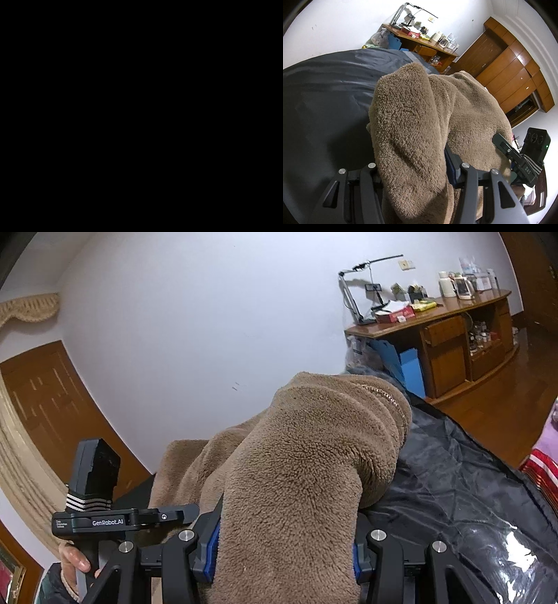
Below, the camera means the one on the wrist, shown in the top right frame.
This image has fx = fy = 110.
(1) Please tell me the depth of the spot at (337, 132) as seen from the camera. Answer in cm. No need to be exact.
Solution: 15
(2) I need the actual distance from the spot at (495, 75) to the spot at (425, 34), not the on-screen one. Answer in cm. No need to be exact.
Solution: 218
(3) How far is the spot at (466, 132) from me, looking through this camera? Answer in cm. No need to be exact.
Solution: 13
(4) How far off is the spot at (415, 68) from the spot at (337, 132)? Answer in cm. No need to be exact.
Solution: 17
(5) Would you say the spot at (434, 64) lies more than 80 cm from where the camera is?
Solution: yep
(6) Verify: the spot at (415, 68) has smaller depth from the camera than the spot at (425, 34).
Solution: yep
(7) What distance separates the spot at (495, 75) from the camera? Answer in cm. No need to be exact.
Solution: 218
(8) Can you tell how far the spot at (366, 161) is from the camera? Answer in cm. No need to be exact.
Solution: 15
